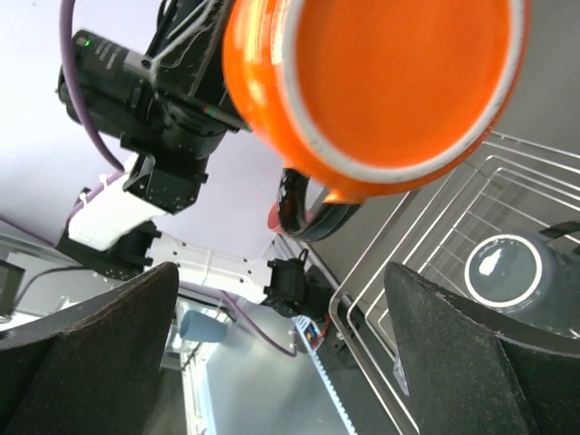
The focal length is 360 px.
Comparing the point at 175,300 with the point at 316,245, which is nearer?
the point at 175,300

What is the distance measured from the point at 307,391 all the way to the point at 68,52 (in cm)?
60.0

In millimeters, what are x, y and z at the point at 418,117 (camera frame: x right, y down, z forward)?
(37, -30, 102)

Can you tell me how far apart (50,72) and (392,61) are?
75.0 centimetres

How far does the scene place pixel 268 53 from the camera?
0.09 meters

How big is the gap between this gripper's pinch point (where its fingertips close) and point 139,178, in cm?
22.3

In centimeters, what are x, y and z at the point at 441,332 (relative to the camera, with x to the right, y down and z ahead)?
(4.1, 3.0, 9.5)

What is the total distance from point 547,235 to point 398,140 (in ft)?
0.98

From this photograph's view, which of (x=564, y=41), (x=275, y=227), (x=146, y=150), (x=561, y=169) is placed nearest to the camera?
(x=146, y=150)

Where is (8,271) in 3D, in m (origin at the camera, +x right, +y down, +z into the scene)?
(-0.493, 0.089, 0.615)

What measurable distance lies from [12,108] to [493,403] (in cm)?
83.0

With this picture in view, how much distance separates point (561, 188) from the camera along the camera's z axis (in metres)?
0.42

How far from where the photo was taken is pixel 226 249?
919 mm

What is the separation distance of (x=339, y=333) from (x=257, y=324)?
289mm

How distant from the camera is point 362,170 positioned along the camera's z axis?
0.10 m

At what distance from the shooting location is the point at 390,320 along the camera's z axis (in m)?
0.55

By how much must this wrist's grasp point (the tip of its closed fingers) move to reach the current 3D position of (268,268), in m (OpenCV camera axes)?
(-0.032, 0.060, 0.443)

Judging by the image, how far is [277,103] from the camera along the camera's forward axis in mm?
93

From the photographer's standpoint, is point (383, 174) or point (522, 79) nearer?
point (383, 174)

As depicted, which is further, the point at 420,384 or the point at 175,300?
the point at 175,300

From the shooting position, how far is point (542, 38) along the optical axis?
1.701 feet

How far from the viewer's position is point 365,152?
0.335 ft

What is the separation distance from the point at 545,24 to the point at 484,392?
0.65m

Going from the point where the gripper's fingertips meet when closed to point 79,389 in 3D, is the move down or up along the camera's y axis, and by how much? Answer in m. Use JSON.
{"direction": "down", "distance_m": 0.017}

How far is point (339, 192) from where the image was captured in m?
0.11

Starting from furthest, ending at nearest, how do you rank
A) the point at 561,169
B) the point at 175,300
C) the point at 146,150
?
the point at 561,169, the point at 146,150, the point at 175,300

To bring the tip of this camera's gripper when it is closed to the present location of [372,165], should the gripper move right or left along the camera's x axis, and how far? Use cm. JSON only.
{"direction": "right", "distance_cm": 2.8}
